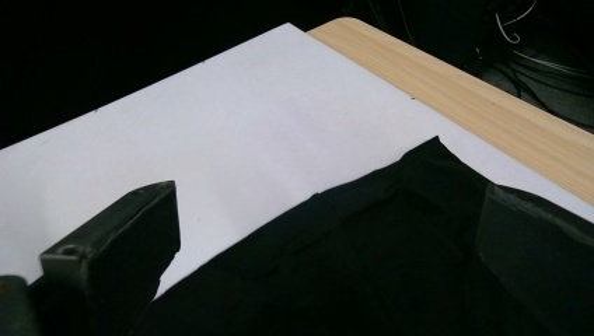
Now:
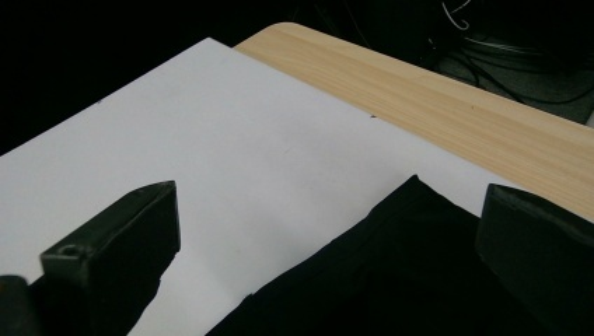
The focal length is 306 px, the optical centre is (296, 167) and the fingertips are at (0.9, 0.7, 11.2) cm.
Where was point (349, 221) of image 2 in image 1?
[379, 164]
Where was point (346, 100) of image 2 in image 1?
[393, 85]
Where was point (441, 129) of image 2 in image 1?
[465, 116]
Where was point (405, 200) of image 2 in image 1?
[425, 151]
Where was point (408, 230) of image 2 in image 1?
[425, 169]
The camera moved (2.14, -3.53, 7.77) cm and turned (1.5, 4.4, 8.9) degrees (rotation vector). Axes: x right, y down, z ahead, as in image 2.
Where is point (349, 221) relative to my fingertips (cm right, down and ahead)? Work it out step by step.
In image 1: (379, 164)
Lens distortion: small
Without the rotation = (379, 164) rotated by (-1.5, -4.4, -8.9) degrees = (353, 161)
Parallax in y = 161 − 221 = -60 px
Pixels from centre = 161 − 167 = -6 px
Depth = (focal length × move down − pixels from centre × move ahead) ÷ parallax = (306 × (-3.53) − (-6) × 7.77) ÷ (-60) = (-1080.18 − (-46.62)) ÷ (-60) = -1033.56 ÷ (-60) = 17.2 cm
Right of the camera = (x − centre x) × depth ÷ focal length = (349 − 296) × 17.2 ÷ 306 = 3.0 cm
Down from the camera = (y − centre y) × depth ÷ focal length = (221 − 167) × 17.2 ÷ 306 = 3.0 cm
From the fingertips = (right, down, depth) − fingertips = (3.0, 3.0, 17.2) − (0.9, 0.7, 11.2) = (2.1, 2.3, 6.0) cm
Would closing now pinch that exact spot? no
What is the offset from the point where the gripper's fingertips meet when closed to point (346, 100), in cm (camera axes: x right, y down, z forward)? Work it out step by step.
In image 1: (393, 85)
Lens distortion: small
Without the rotation = (393, 85) rotated by (-1.5, -4.4, -8.9) degrees = (354, 83)
Parallax in y = 83 − 100 = -17 px
Pixels from centre = 83 − 167 = -84 px
Depth = (focal length × move down − pixels from centre × move ahead) ÷ parallax = (306 × (-3.53) − (-84) × 7.77) ÷ (-17) = (-1080.18 − (-652.68)) ÷ (-17) = -427.5 ÷ (-17) = 25.1 cm
Right of the camera = (x − centre x) × depth ÷ focal length = (346 − 296) × 25.1 ÷ 306 = 4.1 cm
Down from the camera = (y − centre y) × depth ÷ focal length = (100 − 167) × 25.1 ÷ 306 = -5.5 cm
From the fingertips = (right, down, depth) − fingertips = (4.1, -5.5, 25.1) − (0.9, 0.7, 11.2) = (3.2, -6.2, 13.9) cm
Would closing now pinch that exact spot? no
